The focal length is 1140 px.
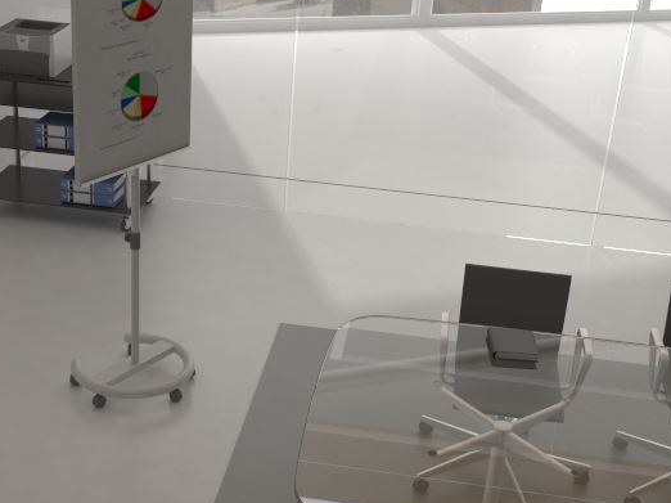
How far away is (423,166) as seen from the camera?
22.7ft

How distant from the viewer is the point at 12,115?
7.10m

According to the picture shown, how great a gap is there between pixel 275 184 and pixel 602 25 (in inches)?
83.8

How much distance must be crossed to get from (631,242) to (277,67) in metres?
2.37

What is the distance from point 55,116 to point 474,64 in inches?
96.3

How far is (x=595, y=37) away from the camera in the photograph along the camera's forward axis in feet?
21.3

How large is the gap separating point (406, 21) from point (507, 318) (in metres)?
2.55

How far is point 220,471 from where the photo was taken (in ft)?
14.8

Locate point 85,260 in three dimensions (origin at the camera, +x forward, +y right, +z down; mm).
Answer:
(6244, -1379, 50)

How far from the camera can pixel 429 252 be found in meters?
6.70

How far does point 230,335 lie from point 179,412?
0.76m

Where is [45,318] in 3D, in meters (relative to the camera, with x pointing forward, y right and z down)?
(5.59, -1.43, 0.33)

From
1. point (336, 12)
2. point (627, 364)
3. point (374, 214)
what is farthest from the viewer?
point (374, 214)

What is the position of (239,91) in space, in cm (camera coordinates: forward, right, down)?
(686, -58, -96)

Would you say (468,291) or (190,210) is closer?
(468,291)

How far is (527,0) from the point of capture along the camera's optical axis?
6459 mm

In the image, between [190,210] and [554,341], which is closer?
[554,341]

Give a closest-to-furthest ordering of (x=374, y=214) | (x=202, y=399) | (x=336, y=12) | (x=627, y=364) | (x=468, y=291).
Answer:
(x=627, y=364)
(x=468, y=291)
(x=202, y=399)
(x=336, y=12)
(x=374, y=214)

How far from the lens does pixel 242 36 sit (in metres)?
6.73

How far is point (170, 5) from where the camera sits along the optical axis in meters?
4.57

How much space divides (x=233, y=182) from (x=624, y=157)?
2.35 m

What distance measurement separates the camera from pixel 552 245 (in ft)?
22.8

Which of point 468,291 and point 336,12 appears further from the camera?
point 336,12
